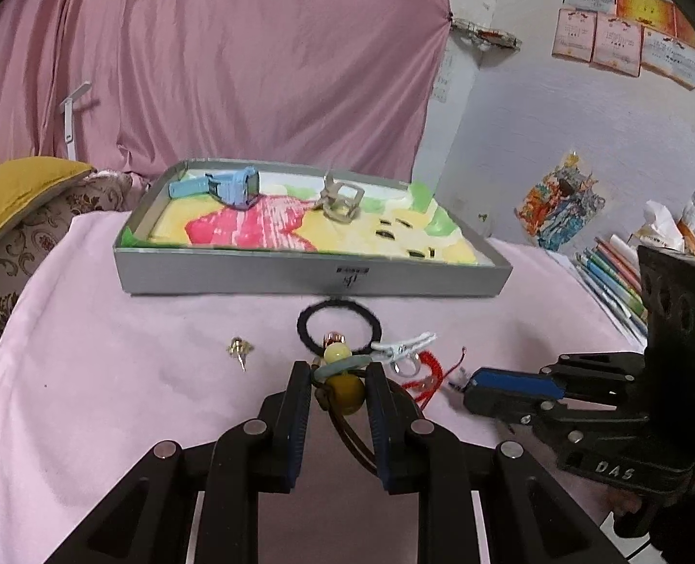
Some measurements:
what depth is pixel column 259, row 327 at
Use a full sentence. The distance from the camera to pixel column 259, row 327 is 18 cm.
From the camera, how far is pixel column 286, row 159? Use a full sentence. Seen from the camera, pixel column 286, row 159 lies at a depth of 116 cm.
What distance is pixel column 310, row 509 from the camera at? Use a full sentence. Along the camera's viewing axis, pixel column 310, row 509 is 10 cm out.
